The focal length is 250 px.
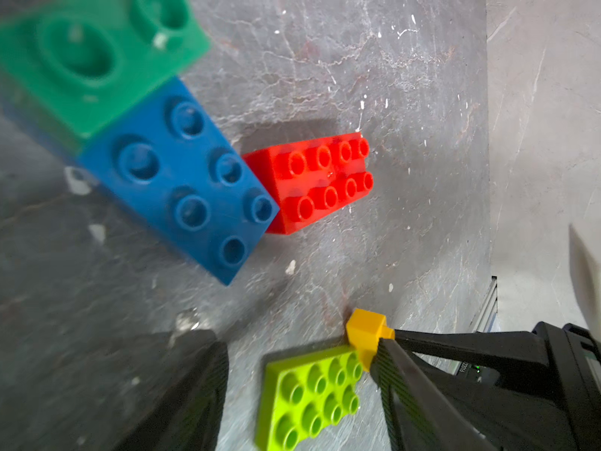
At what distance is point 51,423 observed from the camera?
0.217ft

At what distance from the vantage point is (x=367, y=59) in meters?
0.169

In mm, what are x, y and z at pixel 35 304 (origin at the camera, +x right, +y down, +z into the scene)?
(-65, 18, 63)

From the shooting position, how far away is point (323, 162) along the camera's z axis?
105 millimetres

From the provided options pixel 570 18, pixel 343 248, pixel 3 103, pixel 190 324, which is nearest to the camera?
pixel 3 103

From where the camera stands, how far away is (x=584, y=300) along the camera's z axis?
0.125 meters

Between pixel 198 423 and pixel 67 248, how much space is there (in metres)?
0.056

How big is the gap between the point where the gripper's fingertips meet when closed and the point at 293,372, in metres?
0.021

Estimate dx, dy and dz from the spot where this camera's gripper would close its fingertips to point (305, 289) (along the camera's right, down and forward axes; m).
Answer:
(0.002, -0.016, 0.034)

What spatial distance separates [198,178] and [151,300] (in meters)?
0.040

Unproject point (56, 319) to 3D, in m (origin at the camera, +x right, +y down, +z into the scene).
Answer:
(-0.063, 0.022, 0.066)

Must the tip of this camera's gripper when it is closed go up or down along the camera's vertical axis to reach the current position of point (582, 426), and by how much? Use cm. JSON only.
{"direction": "down", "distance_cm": 2.1}

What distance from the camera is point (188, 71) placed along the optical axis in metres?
0.086

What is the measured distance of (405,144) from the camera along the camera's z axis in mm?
215

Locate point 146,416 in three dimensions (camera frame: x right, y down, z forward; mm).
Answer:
(-48, 56, 81)

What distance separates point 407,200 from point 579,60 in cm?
52.9

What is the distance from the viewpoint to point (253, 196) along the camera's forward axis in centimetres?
8.1

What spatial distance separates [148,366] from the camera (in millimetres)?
81

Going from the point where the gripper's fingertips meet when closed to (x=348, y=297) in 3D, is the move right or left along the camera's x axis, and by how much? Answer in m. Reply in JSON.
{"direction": "right", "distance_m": 0.030}

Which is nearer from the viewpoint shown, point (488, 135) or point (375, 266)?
point (375, 266)

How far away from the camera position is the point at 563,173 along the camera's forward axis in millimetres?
473

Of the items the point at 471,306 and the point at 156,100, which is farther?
the point at 471,306

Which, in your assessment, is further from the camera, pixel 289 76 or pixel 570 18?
pixel 570 18

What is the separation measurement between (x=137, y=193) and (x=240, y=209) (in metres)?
0.028

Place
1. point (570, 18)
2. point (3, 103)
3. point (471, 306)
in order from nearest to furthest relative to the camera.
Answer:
point (3, 103) → point (471, 306) → point (570, 18)

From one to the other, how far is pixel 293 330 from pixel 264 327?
0.74 inches

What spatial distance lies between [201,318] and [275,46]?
0.370 feet
